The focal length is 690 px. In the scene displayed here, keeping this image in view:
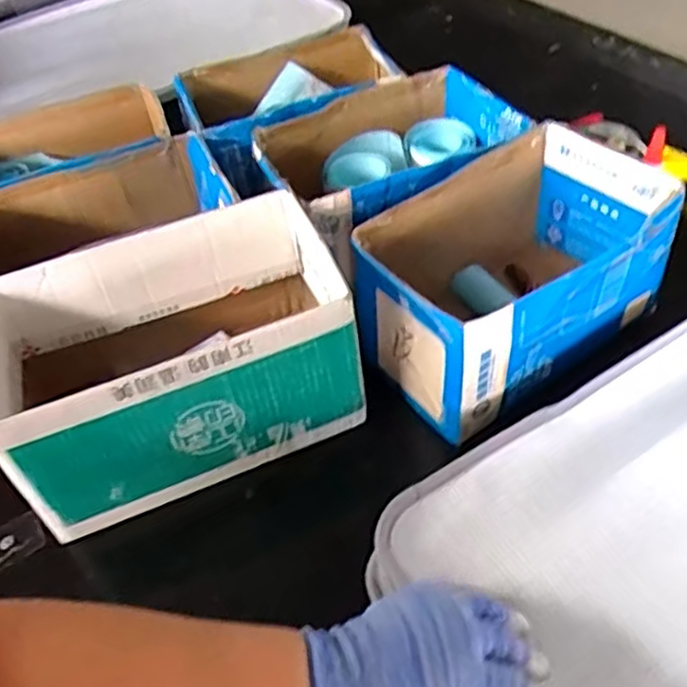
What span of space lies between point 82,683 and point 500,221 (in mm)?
577

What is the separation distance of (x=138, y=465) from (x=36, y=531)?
0.432 ft

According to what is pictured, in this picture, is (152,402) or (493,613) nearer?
(493,613)

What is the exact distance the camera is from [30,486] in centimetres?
56.2

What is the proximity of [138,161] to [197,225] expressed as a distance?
0.197 m

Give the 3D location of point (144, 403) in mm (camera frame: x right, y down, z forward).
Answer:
(-154, 46, 535)

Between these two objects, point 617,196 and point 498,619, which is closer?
point 498,619

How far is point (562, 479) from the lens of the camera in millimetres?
554

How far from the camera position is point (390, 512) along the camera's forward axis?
1.782 feet

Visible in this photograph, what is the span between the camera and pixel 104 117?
0.888 metres

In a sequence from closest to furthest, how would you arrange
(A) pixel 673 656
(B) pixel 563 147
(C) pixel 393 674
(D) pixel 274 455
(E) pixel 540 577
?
(C) pixel 393 674, (A) pixel 673 656, (E) pixel 540 577, (D) pixel 274 455, (B) pixel 563 147

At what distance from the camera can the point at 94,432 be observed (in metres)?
0.538

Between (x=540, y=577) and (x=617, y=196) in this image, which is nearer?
(x=540, y=577)

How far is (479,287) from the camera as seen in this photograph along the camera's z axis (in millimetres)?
779

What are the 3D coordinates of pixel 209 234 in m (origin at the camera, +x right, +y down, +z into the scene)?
(-0.127, -0.104, 0.654)

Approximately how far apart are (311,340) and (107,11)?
3.888 ft

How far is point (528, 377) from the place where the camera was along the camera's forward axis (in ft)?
2.075

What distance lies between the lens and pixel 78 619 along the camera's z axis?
1.257 feet

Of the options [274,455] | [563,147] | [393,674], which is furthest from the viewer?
[563,147]

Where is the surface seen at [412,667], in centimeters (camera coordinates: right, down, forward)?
(4.1, 19.0, 41.0)

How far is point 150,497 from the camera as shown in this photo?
24.39 inches

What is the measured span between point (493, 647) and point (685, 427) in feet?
0.904

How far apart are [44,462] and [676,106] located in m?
0.971
